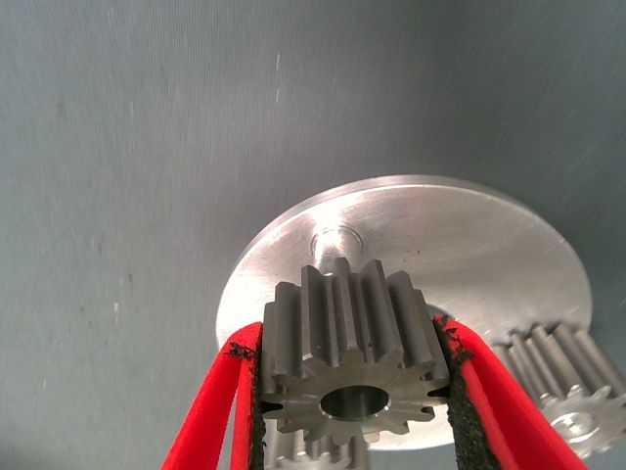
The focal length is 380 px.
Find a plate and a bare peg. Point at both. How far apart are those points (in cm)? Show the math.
Plate: pixel (469, 245), depth ≈ 12.2 cm
Bare peg: pixel (335, 241), depth ≈ 11.8 cm
Gap across the image ≈ 4.4 cm
Depth gap = 12.2 − 11.8 = 0.4 cm
Distance = √(gap across the image² + depth gap²) = √(4.4² + 0.4²) = 4.4 cm
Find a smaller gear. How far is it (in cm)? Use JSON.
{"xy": [346, 352], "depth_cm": 7.3}
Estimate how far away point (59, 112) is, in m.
0.111
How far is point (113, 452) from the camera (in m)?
0.204
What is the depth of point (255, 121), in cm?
11.0
